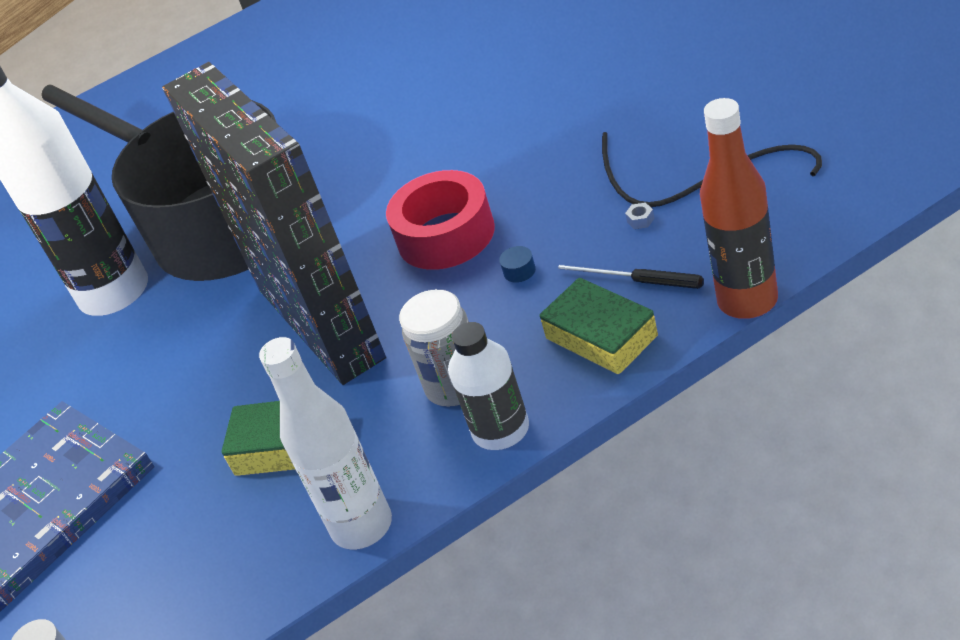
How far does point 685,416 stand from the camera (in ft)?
8.106

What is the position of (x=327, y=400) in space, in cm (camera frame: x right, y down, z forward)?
(-12.8, 6.8, 113.1)

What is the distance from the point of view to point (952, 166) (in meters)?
1.398

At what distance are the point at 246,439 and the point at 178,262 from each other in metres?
0.327

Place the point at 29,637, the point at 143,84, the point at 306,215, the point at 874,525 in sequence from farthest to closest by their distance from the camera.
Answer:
the point at 874,525 → the point at 143,84 → the point at 306,215 → the point at 29,637

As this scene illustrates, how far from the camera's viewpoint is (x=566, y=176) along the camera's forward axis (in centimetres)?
153.8

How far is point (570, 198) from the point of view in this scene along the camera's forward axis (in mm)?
1508

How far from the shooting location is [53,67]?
4.009m

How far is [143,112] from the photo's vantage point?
73.25 inches

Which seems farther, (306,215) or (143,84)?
(143,84)

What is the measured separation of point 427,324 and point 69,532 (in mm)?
405

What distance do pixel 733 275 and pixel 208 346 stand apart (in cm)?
57.7

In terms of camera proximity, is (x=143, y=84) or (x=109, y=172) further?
(x=143, y=84)

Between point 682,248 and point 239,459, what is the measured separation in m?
0.502

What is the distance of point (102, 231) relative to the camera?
149.8 cm

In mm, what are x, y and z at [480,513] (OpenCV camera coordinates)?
(0, 178, 1237)

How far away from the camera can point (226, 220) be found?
4.738 ft
